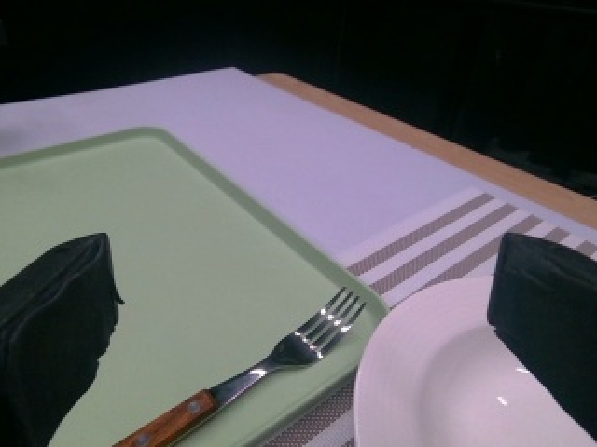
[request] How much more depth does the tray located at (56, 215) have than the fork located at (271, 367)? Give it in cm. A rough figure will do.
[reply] ~11cm
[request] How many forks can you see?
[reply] There is one fork.
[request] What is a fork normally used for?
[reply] Picking up and eating food.
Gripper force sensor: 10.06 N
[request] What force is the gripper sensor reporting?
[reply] The gripper force sensor reports 10.06 N.
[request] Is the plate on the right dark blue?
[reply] No, the plate on the right is white or pale pinkish, not dark blue.
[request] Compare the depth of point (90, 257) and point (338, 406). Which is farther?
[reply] point (338, 406)
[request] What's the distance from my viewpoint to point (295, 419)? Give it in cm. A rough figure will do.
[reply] ~21cm
